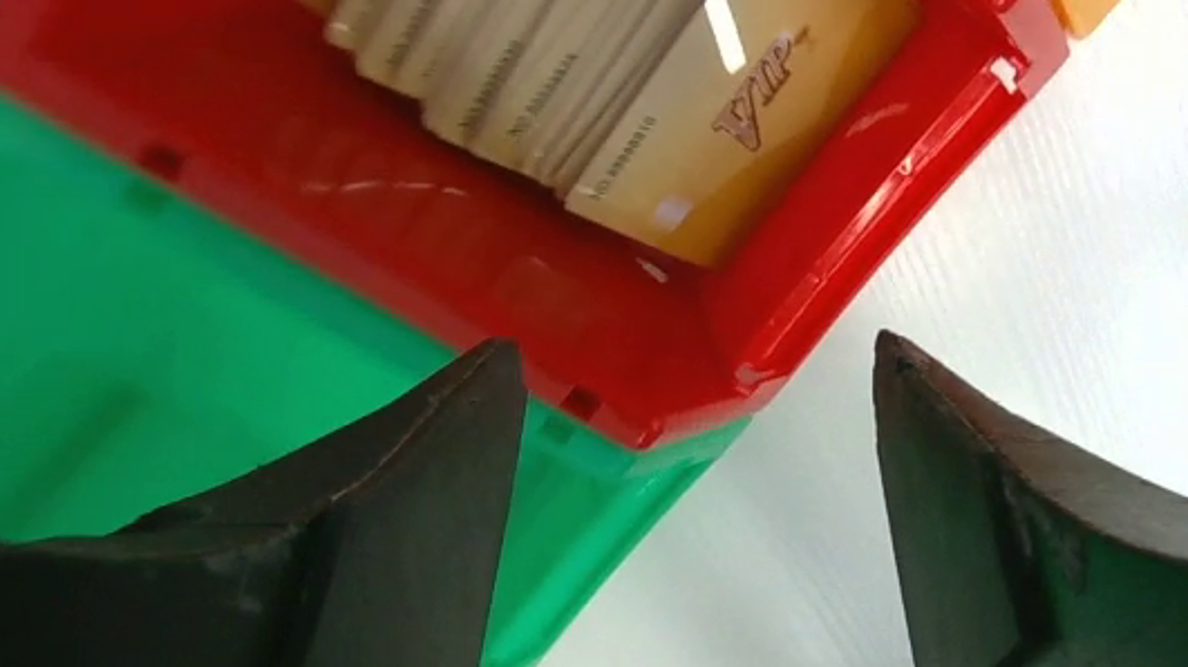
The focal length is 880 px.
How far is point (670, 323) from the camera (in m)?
0.217
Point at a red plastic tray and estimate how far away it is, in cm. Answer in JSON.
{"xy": [128, 27], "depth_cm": 15.9}
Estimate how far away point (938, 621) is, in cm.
10.9
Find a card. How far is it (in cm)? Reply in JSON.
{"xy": [799, 23], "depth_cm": 20.5}
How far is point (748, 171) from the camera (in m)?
0.221
